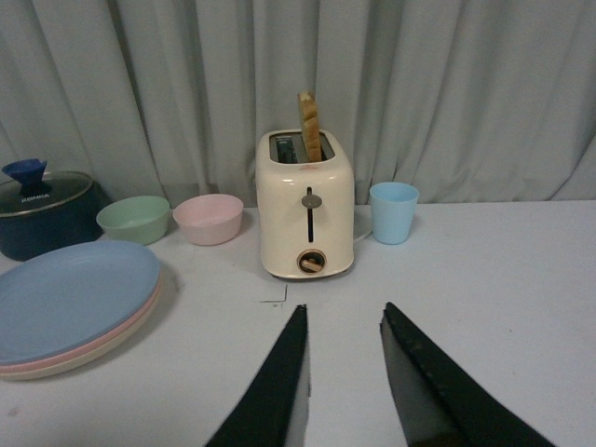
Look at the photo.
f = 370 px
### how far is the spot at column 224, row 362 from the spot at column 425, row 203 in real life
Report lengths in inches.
19.7 inches

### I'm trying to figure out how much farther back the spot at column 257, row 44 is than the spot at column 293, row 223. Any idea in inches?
3.2 inches

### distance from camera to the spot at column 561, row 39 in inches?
21.5 inches

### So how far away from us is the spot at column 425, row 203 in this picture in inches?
28.6 inches

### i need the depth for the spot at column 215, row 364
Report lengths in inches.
16.0 inches

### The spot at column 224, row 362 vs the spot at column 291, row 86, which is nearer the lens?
The spot at column 224, row 362

